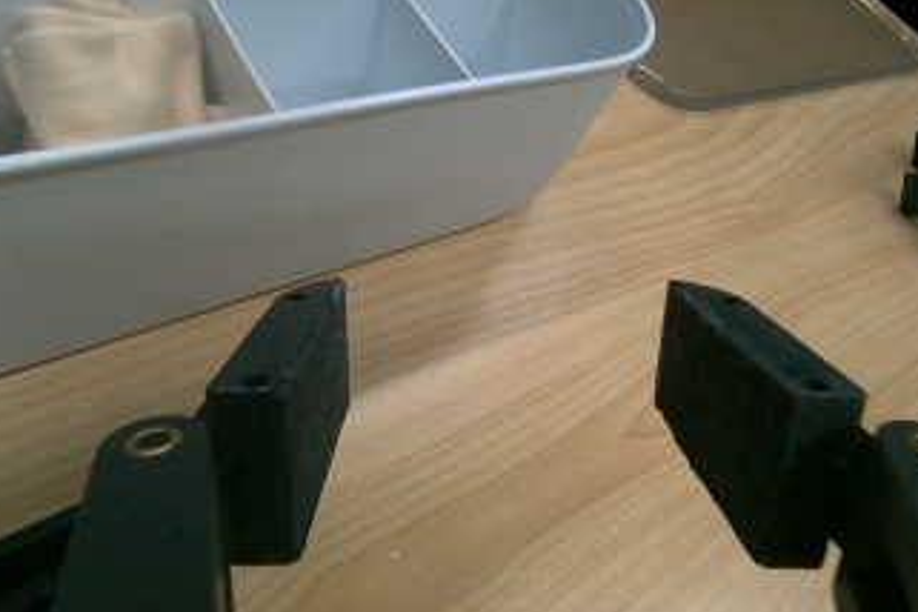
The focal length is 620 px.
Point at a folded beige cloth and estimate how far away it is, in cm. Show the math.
Position in the image: (104, 70)
Endpoints: (3, 71), (197, 39)
Span in pixels = sqrt((197 - 3)^2 + (71 - 39)^2) = 197 px
Real span: about 4.7 cm
Depth = focal length * real span / span in pixels = 620 * 4.7 / 197 = 14.8 cm
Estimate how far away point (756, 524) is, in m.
0.074
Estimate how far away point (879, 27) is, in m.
0.472
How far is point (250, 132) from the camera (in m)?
0.120
